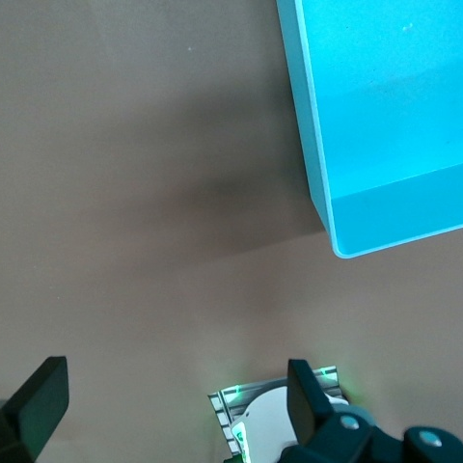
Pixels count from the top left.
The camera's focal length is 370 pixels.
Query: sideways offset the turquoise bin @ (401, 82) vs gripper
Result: Right 20.4 cm
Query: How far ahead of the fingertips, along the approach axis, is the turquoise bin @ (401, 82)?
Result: About 21.8 cm
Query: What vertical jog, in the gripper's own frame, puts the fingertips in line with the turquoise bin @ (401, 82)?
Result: Up 18.3 cm
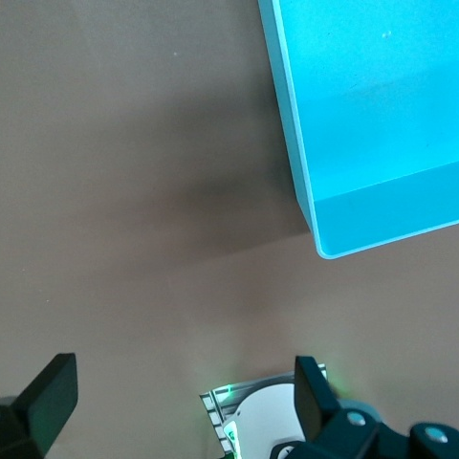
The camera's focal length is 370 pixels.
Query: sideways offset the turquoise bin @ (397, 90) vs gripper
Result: Right 19.9 cm
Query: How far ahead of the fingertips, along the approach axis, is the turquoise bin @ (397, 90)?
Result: About 22.8 cm
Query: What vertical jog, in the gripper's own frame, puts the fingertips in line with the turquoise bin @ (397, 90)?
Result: Up 17.7 cm
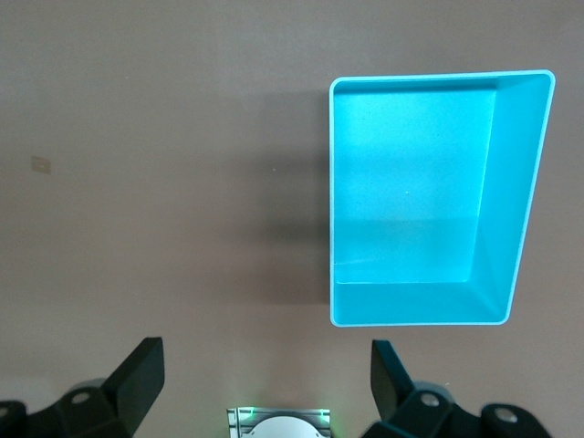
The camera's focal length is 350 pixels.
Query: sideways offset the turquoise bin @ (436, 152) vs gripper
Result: Right 21.6 cm
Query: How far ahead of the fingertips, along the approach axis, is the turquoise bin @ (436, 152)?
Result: About 34.9 cm
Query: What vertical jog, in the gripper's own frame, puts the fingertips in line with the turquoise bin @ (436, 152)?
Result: Up 11.6 cm
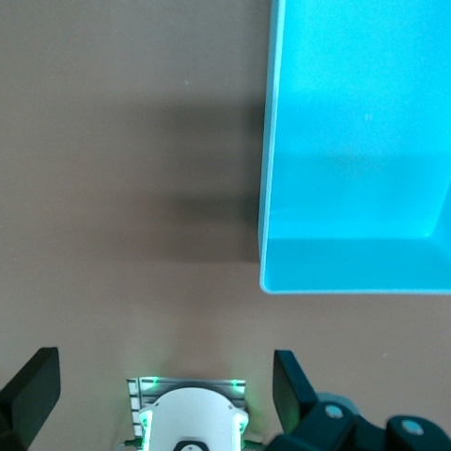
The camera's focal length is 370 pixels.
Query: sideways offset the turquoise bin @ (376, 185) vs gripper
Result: Right 22.9 cm
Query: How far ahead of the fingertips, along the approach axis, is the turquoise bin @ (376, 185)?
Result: About 27.2 cm
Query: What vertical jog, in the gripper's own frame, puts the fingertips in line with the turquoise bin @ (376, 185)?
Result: Up 7.7 cm
